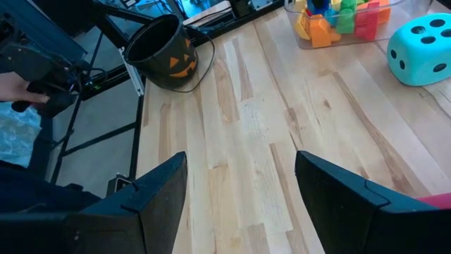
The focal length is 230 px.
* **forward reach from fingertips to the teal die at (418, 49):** 25.9cm
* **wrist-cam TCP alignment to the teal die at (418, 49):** 27.7cm to the right and 4.2cm up
